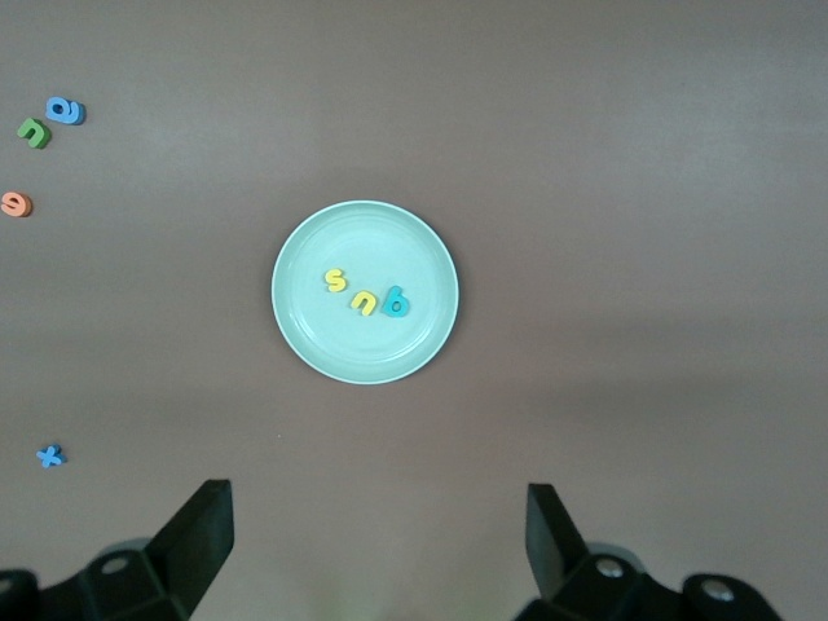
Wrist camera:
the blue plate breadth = 20.0 centimetres
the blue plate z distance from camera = 54.3 centimetres
